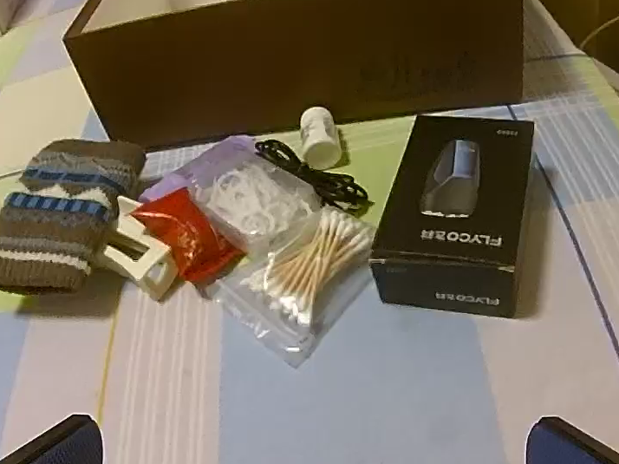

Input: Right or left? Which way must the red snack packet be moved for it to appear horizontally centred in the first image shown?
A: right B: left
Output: A
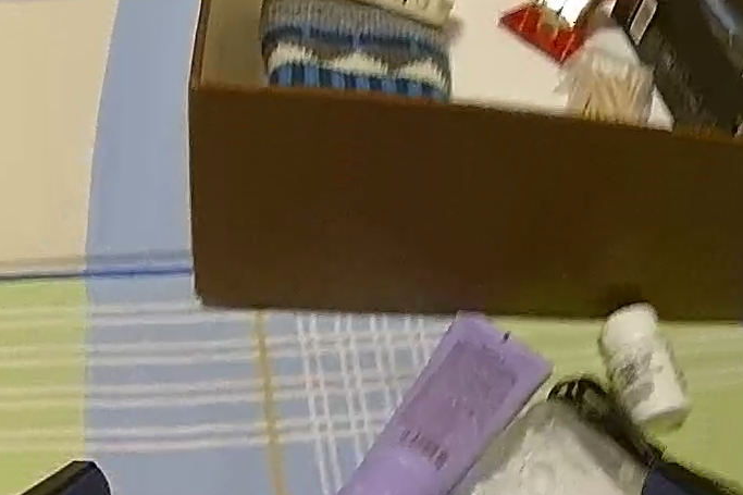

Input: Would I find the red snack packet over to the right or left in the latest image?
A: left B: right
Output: B
